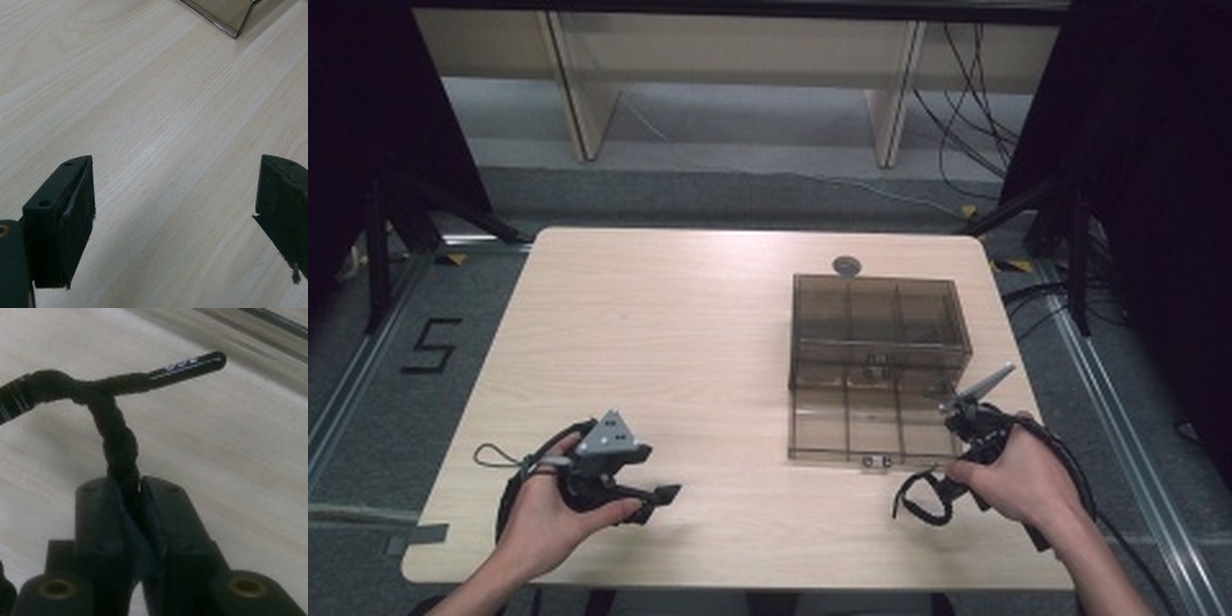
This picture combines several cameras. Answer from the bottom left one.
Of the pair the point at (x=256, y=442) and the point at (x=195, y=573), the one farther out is the point at (x=256, y=442).
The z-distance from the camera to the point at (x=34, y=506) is 15.5 cm.
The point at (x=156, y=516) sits 8.5 cm from the camera.
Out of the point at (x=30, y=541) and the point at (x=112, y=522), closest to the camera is the point at (x=112, y=522).
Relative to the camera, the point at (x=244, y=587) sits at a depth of 7.3 cm.
